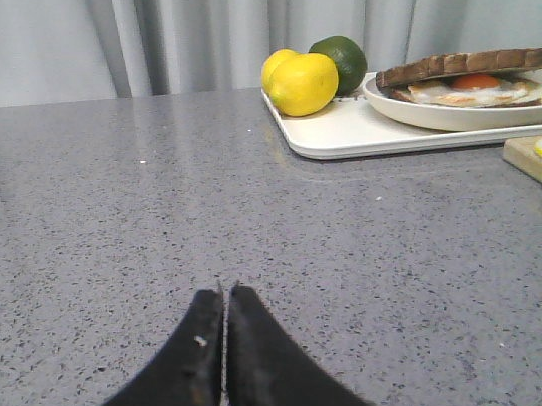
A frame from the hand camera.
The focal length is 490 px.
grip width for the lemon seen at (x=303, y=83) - 72 mm
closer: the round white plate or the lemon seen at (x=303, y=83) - The round white plate
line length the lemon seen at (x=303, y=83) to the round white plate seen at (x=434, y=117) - 132 mm
